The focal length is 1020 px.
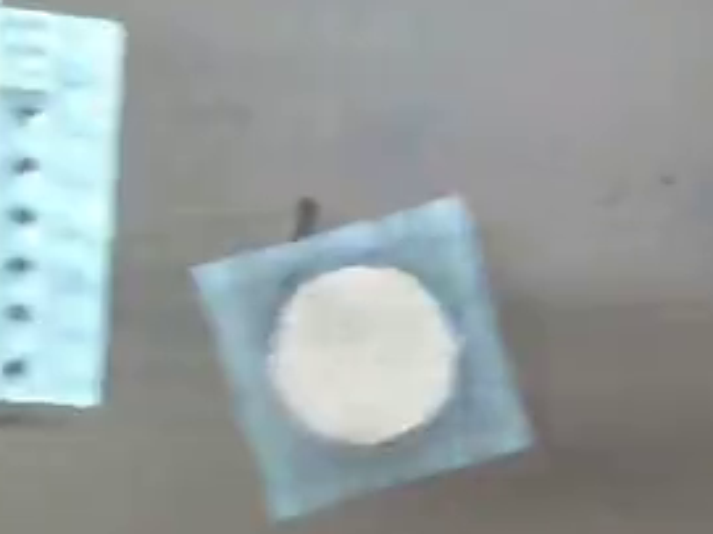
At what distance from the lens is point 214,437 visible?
61.0 centimetres

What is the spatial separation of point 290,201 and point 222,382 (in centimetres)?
11.4

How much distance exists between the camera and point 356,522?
609 mm

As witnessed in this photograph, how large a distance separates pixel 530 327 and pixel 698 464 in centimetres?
13.2

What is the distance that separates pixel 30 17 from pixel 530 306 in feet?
1.049

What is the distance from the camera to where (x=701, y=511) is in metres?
0.591

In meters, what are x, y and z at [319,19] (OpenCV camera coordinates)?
(-0.019, -0.136, 0.576)

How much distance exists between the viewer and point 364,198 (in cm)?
58.6

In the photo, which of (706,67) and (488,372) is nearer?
(488,372)

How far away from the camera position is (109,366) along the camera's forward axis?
61.0 centimetres

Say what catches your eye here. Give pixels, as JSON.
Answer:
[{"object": "square mesh", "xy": [361, 359]}]

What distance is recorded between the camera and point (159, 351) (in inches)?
23.87

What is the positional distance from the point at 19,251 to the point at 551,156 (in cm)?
30.5

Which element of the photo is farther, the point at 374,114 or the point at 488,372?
the point at 374,114

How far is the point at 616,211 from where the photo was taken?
574mm

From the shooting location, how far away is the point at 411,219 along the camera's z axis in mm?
457

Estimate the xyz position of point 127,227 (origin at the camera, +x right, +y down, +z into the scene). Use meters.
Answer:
(-0.128, -0.022, 0.599)

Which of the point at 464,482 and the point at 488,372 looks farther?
the point at 464,482
